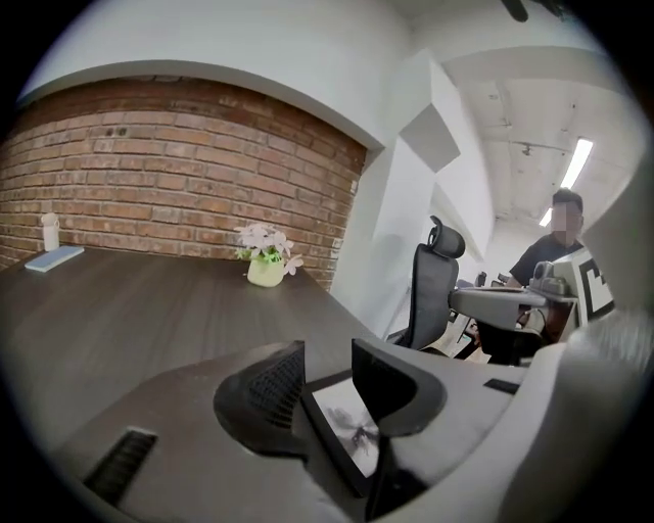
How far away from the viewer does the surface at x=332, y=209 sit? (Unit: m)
Maybe 0.729 m.
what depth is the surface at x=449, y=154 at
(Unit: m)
Roughly 0.631 m from the viewpoint.
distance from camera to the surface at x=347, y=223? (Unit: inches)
I'd say 31.4 in.
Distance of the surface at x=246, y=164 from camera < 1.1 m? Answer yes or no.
Yes
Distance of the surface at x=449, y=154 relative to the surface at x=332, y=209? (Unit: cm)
Best guess: 75.8 cm.
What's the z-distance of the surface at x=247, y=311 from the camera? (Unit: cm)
31.3 cm, roughly.
